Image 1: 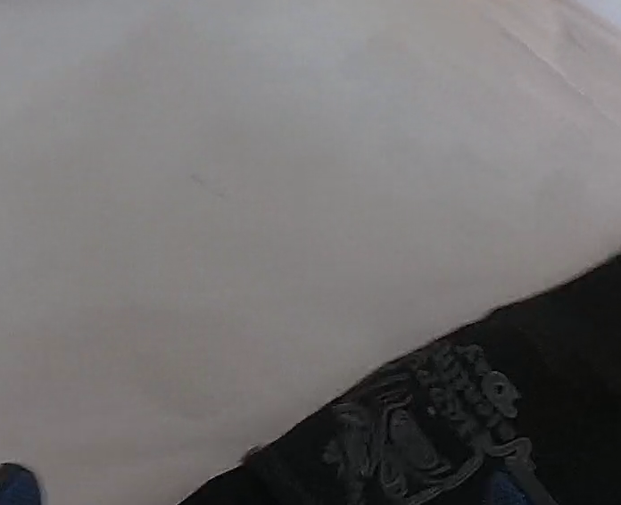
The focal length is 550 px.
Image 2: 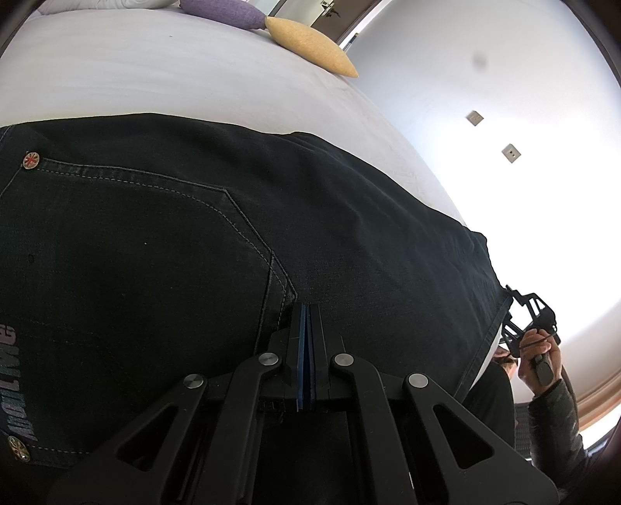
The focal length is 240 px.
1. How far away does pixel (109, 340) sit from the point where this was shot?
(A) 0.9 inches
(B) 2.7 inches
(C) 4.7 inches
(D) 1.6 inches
(B) 2.7 inches
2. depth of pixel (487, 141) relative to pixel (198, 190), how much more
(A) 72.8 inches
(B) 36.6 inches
(B) 36.6 inches
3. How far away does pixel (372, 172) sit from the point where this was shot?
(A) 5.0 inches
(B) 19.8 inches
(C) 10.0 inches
(C) 10.0 inches
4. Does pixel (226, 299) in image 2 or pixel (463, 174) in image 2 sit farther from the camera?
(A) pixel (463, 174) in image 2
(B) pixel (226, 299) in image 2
(A) pixel (463, 174) in image 2
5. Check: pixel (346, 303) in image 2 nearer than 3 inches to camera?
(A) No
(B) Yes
(A) No
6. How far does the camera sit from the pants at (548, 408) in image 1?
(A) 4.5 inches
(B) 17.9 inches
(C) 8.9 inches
(C) 8.9 inches
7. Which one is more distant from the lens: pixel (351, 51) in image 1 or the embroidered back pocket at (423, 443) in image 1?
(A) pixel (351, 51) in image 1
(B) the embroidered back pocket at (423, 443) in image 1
(A) pixel (351, 51) in image 1
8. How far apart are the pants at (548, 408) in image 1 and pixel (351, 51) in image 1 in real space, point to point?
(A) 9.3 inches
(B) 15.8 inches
(B) 15.8 inches
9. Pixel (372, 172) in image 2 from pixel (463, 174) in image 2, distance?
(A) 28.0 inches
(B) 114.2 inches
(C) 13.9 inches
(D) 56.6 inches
(D) 56.6 inches
